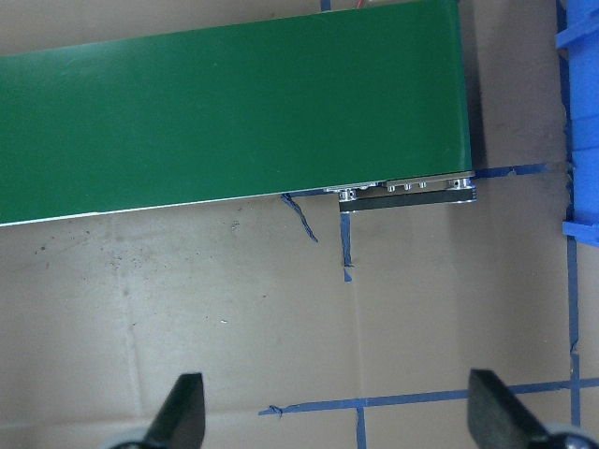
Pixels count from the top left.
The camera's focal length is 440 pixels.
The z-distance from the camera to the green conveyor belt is 0.383 metres.
